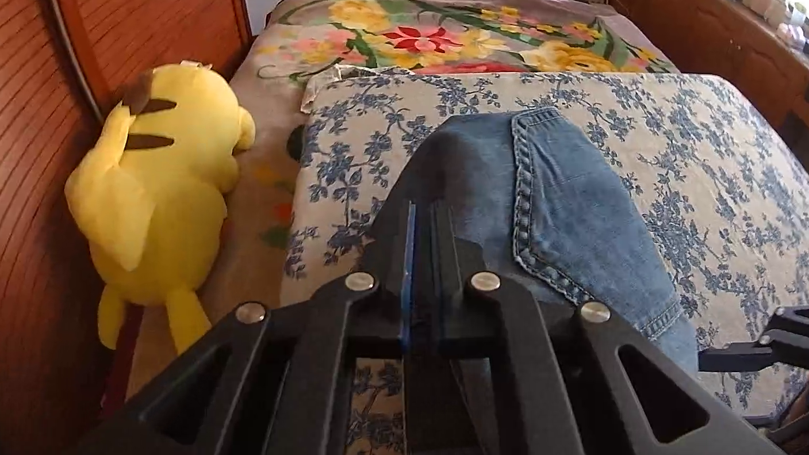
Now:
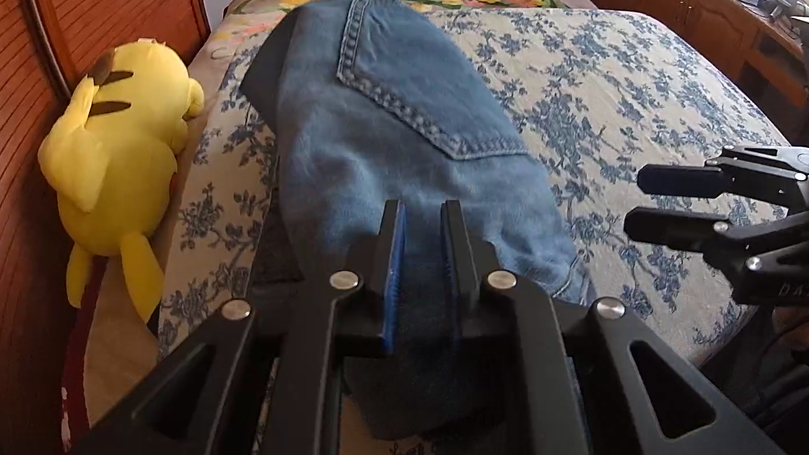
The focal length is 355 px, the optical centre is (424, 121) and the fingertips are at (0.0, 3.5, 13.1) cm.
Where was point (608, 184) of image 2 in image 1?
[711, 296]
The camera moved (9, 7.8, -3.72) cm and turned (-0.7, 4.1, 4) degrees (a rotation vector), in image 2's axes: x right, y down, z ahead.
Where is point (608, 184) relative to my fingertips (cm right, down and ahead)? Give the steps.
In image 1: (711, 296)
Lens distortion: too large to triangulate
Depth: about 25.3 cm
Right of the camera: about 14.7 cm
Down from the camera: about 5.1 cm
From the fingertips = (right, down, depth) - fingertips = (14.7, 5.1, 25.3) - (0.0, 3.5, 13.1) = (14.7, 1.6, 12.2) cm
Would closing now pinch that exact spot? no
